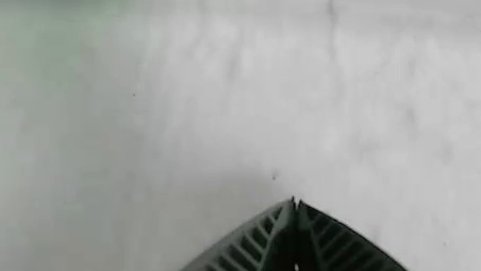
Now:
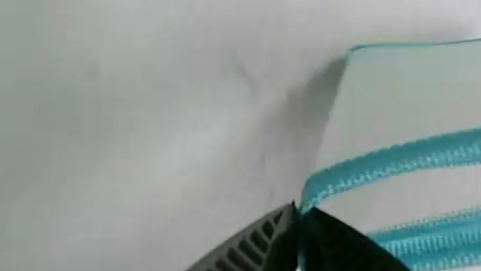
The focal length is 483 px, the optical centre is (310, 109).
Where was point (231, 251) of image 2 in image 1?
on the gripper
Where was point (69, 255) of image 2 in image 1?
out of view
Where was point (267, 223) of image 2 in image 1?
on the gripper
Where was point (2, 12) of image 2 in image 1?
out of view
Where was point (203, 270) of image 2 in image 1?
on the gripper
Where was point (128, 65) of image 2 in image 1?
out of view
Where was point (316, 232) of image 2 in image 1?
on the gripper
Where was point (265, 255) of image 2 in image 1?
on the gripper
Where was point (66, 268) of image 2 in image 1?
out of view
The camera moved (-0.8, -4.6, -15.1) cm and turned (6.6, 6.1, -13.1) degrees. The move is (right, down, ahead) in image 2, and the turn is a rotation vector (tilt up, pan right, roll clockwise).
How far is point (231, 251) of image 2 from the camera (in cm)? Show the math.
In image 1: it moves with the camera, so can't triangulate
Estimated depth ≈ 10.3 cm
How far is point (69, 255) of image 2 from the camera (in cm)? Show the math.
In image 1: out of view, so can't triangulate
Estimated depth ≈ 27.0 cm
